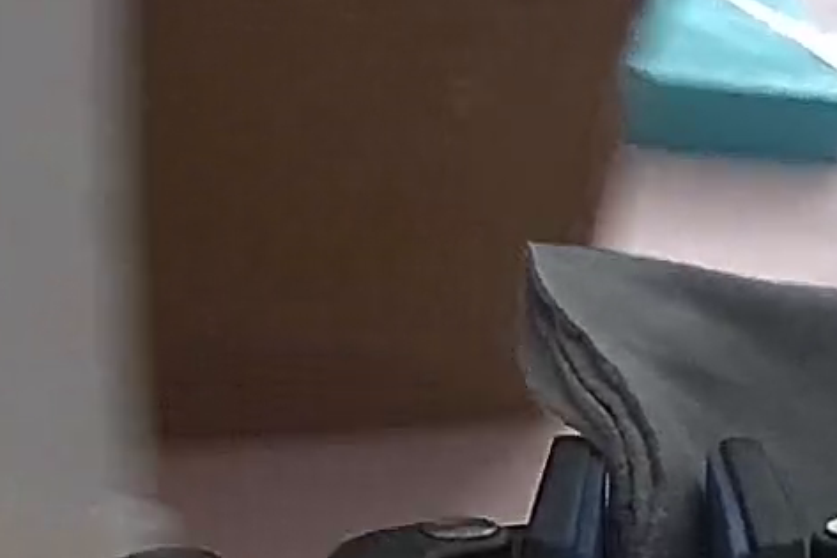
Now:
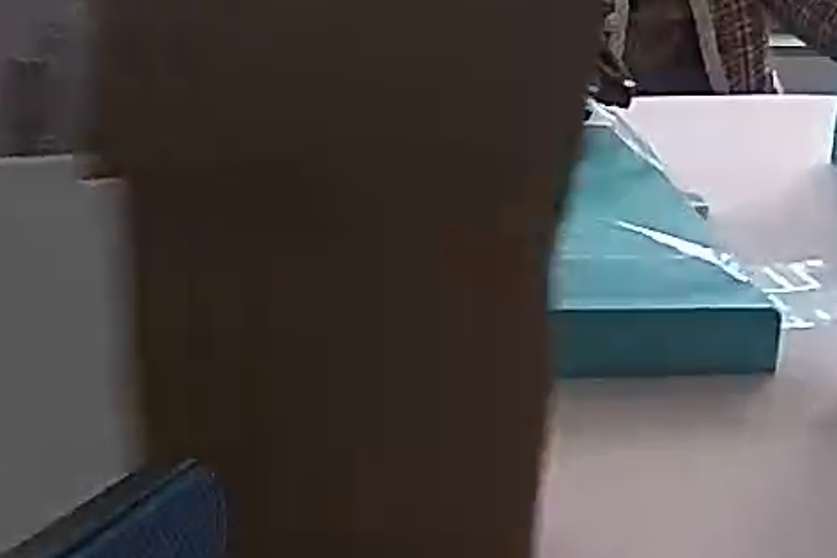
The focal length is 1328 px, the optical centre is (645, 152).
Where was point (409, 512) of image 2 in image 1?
[442, 320]
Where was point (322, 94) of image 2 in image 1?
out of view
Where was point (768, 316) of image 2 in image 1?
out of view
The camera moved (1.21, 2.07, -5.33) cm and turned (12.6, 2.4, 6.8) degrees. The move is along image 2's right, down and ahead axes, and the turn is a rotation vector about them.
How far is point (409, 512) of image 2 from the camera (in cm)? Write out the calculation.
In image 1: (442, 320)
Lens distortion: too large to triangulate
Depth ≈ 40.0 cm
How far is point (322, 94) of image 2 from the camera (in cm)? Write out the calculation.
In image 1: out of view, so can't triangulate
Depth ≈ 34.5 cm
